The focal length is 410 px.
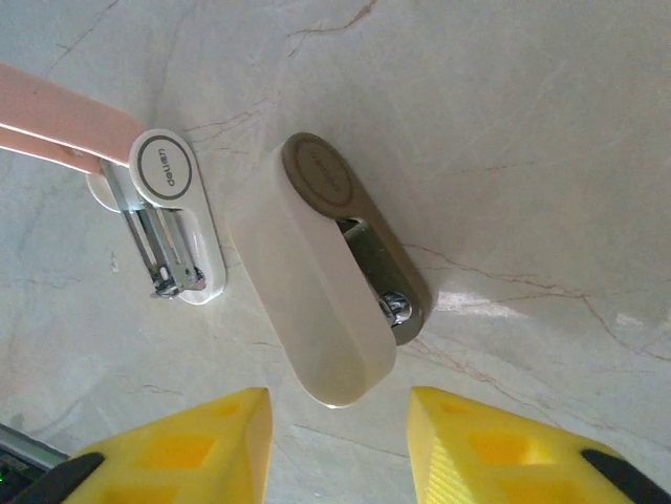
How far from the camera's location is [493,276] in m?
0.11

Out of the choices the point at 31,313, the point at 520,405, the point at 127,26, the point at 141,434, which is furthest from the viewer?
the point at 31,313

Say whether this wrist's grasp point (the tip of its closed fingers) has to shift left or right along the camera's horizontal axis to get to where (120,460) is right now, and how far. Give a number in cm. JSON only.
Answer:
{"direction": "left", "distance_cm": 3.3}

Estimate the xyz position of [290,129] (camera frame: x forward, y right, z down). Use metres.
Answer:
(0.125, -0.012, -0.037)

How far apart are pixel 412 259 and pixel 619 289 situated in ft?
0.17

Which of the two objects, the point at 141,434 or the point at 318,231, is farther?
the point at 318,231

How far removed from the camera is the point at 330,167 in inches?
4.39

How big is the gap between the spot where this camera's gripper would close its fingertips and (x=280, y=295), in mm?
29

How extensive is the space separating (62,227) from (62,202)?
0.050 ft

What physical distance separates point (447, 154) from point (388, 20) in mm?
36

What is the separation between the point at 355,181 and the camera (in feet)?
0.38

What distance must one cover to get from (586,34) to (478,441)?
0.08 metres

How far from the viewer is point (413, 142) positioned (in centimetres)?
10.8

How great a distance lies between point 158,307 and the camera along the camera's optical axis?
7.49 inches

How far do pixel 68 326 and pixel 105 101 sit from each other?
0.485 feet

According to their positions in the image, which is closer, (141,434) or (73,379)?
(141,434)

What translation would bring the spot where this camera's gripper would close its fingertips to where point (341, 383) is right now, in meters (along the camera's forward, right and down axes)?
(0.000, 0.001, -0.006)

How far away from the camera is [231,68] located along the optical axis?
0.13 m

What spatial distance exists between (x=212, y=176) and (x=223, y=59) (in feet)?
0.13

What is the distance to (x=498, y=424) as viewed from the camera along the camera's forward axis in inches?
2.76

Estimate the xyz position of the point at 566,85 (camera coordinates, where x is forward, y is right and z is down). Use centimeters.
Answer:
(8.8, 5.1, -3.6)

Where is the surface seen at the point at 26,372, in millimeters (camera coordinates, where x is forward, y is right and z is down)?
(302, -225, 88)

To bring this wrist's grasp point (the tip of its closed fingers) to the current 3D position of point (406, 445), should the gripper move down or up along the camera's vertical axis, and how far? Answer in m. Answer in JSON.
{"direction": "down", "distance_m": 0.033}

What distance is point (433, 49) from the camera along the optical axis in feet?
0.32

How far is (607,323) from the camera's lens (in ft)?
0.33

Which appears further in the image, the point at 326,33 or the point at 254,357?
the point at 254,357

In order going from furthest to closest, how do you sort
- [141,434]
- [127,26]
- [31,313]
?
[31,313]
[127,26]
[141,434]
